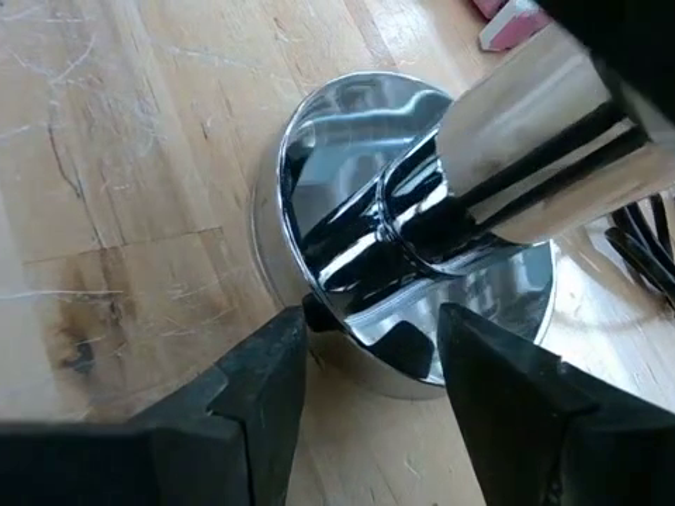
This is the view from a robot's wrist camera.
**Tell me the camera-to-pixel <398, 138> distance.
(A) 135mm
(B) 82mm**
(A) 135mm

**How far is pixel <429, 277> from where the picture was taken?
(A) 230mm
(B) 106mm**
(B) 106mm

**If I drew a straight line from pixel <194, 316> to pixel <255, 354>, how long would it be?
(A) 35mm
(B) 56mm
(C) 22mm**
(A) 35mm

